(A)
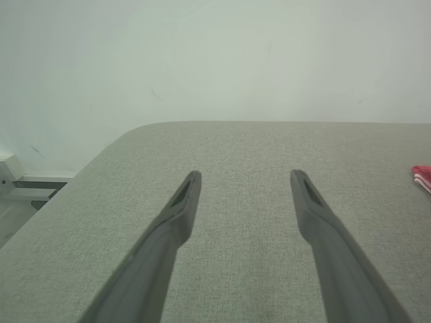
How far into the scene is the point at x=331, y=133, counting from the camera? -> Approximately 38.1 cm.
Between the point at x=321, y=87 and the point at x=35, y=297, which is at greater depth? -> The point at x=321, y=87.
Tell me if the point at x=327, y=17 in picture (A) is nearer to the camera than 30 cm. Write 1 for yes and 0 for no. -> 0
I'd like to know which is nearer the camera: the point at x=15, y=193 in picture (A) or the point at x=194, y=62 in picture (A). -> The point at x=194, y=62 in picture (A).
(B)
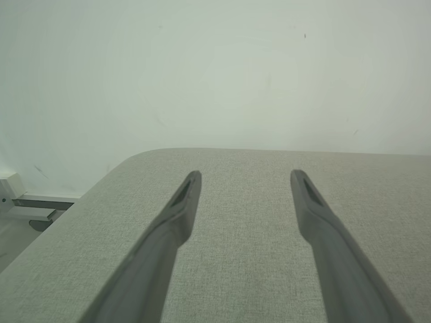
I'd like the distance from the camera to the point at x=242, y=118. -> Approximately 63.4 cm.
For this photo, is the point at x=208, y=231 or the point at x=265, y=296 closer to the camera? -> The point at x=265, y=296.
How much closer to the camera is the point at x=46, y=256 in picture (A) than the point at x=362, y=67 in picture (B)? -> 29.0 cm.
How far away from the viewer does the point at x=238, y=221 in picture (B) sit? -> Approximately 27.9 cm.
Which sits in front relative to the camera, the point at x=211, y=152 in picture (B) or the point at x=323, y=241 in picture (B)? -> The point at x=323, y=241 in picture (B).
